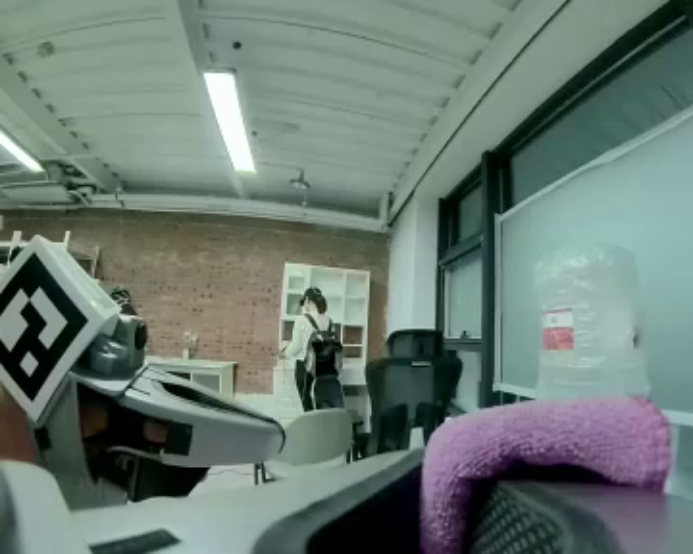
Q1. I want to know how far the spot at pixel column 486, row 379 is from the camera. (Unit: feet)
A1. 6

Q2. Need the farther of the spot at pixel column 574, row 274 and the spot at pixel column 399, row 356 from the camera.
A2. spot at pixel column 399, row 356

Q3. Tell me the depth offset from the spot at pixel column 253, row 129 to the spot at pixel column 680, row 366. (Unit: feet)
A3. -7

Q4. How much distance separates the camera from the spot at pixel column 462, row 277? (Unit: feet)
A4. 8

